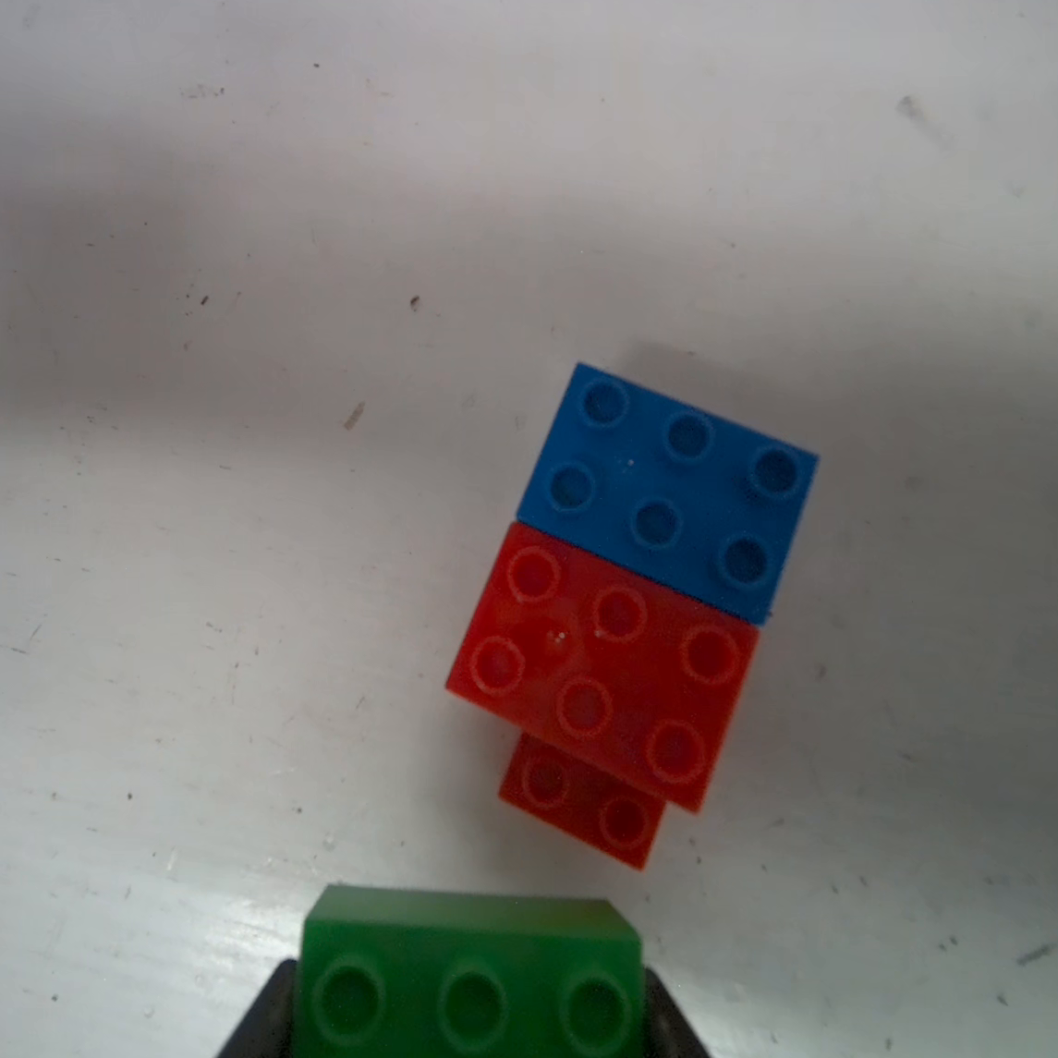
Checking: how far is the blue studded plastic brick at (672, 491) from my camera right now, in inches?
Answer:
Estimated at 4.3 in.
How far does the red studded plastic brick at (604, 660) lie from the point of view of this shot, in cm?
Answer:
10.8 cm, roughly.
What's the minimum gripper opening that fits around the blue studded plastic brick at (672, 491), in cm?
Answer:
roughly 2.9 cm
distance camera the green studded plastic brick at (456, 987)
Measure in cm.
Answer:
I'd estimate 7.0 cm.
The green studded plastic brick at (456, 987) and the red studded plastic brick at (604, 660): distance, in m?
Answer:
About 0.053 m, straight-line.
